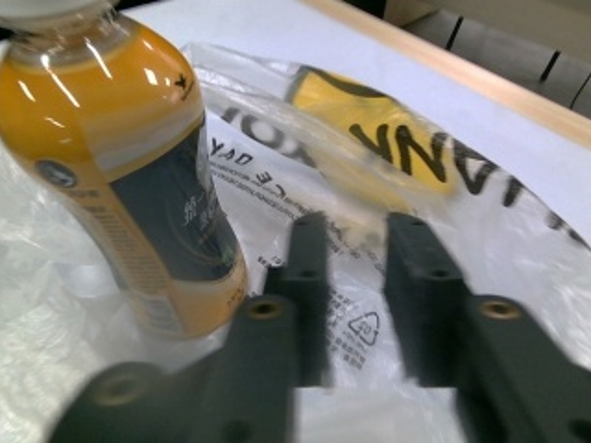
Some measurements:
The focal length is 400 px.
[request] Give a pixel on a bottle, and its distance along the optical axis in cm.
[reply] <128, 174>, 12.0 centimetres
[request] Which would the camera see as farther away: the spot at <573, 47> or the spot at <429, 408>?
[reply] The spot at <573, 47>
